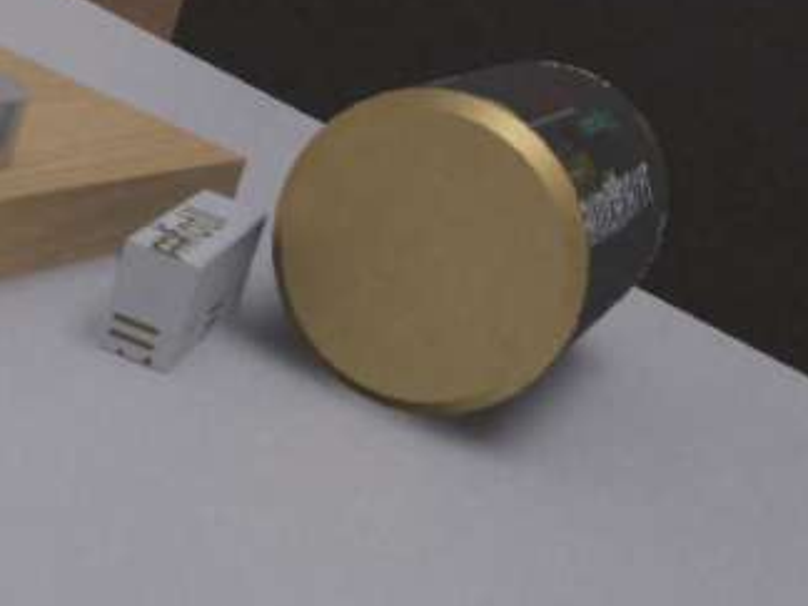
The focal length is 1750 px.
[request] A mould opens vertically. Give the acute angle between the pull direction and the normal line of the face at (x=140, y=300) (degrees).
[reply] about 90 deg
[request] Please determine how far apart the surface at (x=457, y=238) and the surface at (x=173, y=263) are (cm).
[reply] about 6 centimetres
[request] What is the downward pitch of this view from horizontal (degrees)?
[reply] about 16 deg
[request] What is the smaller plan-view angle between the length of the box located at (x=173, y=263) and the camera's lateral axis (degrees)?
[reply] about 80 deg
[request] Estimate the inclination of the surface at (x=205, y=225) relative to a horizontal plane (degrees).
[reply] about 0 deg
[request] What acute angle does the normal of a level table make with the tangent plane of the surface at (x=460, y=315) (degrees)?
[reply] about 0 deg
